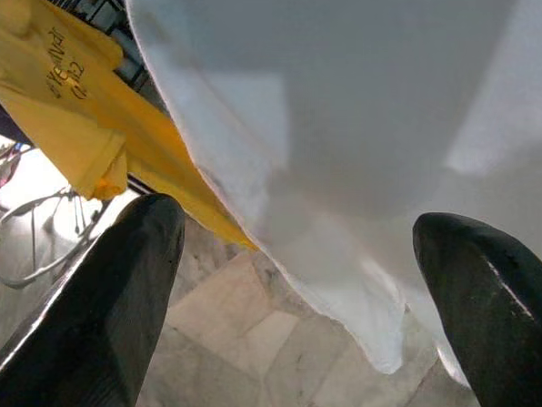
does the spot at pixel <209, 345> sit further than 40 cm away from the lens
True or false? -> true
